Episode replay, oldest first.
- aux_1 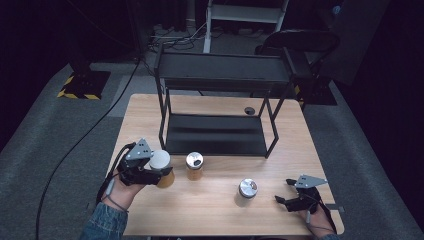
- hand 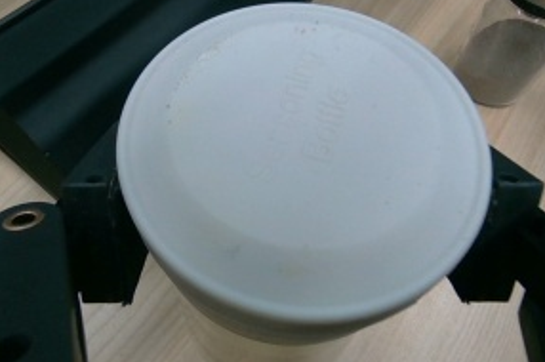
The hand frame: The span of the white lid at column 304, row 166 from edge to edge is 69 mm.
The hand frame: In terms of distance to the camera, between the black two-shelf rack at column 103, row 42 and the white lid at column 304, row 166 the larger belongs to the black two-shelf rack.
